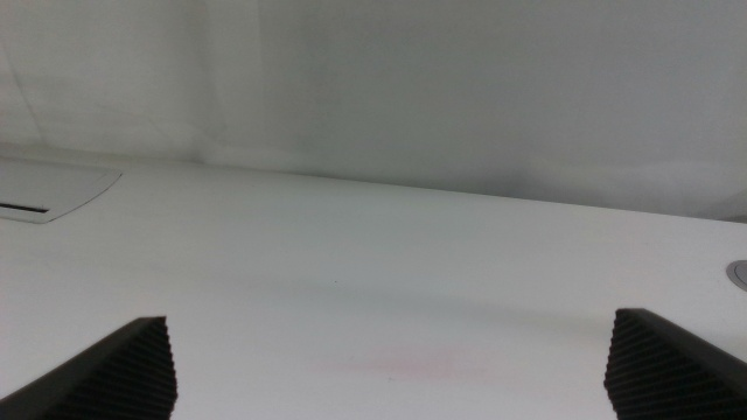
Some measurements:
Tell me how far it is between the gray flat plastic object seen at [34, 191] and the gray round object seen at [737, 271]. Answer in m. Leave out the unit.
0.702

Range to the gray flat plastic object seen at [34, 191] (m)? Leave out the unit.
0.585

